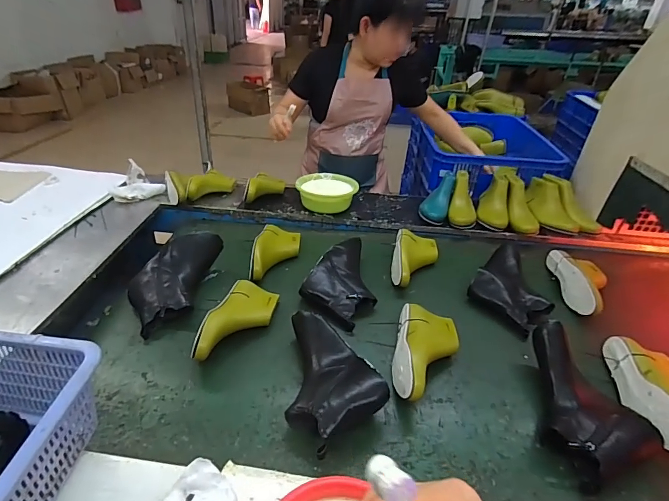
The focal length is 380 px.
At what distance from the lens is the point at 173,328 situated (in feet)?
2.513

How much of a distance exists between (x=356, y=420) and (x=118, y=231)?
2.700 ft

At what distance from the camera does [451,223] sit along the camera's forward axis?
1.144 meters

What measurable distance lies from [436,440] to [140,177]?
3.618ft

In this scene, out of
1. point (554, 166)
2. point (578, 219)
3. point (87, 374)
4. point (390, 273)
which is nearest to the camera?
point (87, 374)

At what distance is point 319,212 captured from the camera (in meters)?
1.162

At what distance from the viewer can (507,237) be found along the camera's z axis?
114.8 cm

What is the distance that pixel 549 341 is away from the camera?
73.2 cm

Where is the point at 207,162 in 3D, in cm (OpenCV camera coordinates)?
(-46.2, -31.7, 134.0)

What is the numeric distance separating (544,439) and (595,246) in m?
0.778

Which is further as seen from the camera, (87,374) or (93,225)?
(93,225)

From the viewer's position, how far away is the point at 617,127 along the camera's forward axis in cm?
115.0

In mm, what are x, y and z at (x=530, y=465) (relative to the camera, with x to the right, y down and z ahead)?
(293, 323, 596)

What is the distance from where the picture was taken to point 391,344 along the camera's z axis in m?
0.790

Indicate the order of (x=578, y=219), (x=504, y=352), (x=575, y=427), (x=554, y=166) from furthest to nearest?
1. (x=554, y=166)
2. (x=578, y=219)
3. (x=504, y=352)
4. (x=575, y=427)

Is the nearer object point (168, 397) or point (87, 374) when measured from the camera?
point (87, 374)

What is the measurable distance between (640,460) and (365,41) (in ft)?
3.961

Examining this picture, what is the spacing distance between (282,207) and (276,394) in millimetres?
647

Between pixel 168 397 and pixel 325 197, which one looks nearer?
pixel 168 397

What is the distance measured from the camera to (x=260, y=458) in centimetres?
57.3

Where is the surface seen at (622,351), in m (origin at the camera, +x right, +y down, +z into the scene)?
(0.537, 0.189, 0.757)

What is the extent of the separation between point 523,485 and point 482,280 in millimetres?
426

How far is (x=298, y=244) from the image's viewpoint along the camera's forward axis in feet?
3.396
